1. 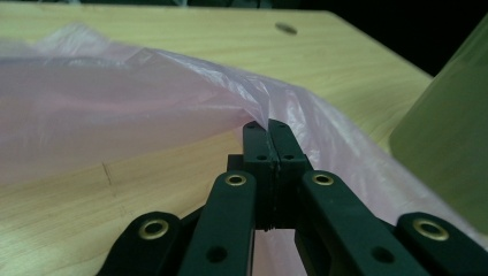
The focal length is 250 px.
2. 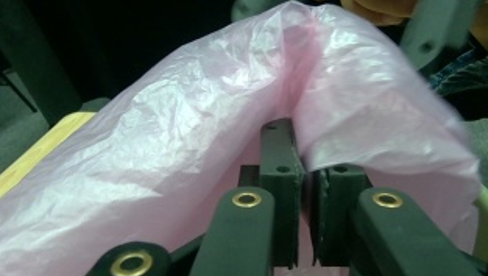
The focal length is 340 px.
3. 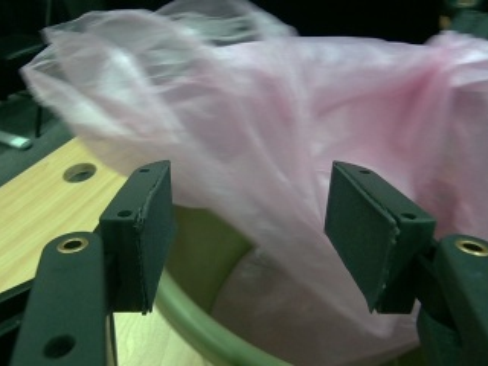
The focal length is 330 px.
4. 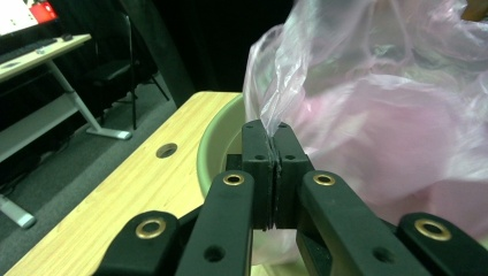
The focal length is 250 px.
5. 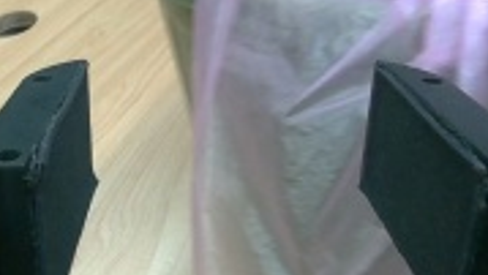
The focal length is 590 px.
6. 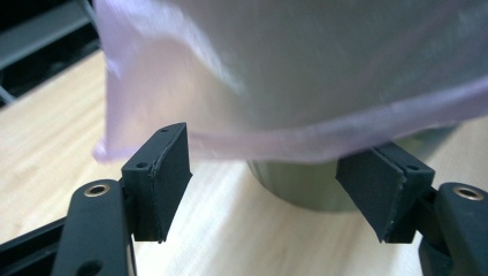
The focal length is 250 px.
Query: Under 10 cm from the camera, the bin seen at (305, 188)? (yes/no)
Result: No
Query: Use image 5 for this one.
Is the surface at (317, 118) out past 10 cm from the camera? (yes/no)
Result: Yes
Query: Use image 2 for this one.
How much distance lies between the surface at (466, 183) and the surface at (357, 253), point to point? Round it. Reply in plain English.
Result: My estimate is 4 cm.
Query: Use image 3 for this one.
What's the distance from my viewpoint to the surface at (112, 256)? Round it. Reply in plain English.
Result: Depth: 7 cm.
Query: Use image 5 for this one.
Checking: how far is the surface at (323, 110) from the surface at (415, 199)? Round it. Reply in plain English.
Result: About 5 cm apart.
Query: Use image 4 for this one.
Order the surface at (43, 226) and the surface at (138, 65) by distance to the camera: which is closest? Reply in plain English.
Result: The surface at (43, 226) is nearer the lens.
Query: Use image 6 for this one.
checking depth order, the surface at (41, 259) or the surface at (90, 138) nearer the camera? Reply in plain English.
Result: The surface at (41, 259), by the look of it.
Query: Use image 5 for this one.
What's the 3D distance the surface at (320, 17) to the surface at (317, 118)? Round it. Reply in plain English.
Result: Roughly 2 cm in a straight line.
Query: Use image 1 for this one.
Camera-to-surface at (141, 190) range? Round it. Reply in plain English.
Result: Roughly 19 cm from the viewpoint.
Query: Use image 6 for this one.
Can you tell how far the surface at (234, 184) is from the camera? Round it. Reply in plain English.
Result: It's 23 cm away.
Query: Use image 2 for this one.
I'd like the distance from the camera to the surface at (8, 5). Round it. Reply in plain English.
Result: The camera is 127 cm from the surface at (8, 5).
